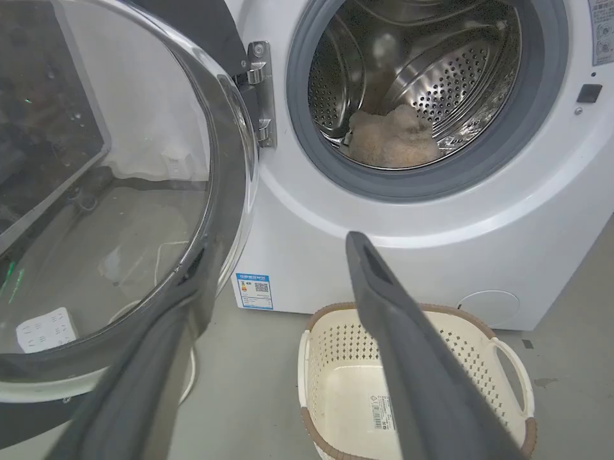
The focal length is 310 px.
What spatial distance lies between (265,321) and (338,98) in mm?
563

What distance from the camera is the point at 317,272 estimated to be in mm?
590

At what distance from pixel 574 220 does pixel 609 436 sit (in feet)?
1.219

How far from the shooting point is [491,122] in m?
0.461

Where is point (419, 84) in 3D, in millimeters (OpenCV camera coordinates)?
(259, -337, 718)

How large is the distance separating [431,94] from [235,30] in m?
0.533

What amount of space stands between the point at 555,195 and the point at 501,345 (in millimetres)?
229

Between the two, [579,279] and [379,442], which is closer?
[379,442]

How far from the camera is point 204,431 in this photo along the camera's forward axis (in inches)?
20.68

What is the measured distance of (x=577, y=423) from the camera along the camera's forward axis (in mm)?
526

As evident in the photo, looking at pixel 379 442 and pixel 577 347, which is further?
pixel 577 347

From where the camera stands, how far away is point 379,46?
693 millimetres

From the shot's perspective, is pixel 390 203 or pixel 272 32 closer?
pixel 272 32

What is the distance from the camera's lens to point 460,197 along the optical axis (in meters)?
0.485

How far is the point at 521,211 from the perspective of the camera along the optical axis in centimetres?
47.2

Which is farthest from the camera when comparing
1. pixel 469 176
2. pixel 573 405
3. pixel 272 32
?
pixel 573 405

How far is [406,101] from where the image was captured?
0.730m

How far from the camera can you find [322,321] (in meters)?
0.532

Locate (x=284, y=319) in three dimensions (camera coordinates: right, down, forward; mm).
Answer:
(-50, 200, 700)

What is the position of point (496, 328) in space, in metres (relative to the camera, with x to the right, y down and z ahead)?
(0.379, 0.197, 0.639)

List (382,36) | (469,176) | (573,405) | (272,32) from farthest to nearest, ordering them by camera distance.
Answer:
(382,36) > (573,405) > (469,176) > (272,32)

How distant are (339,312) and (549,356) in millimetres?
440

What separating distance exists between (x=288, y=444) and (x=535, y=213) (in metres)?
0.525
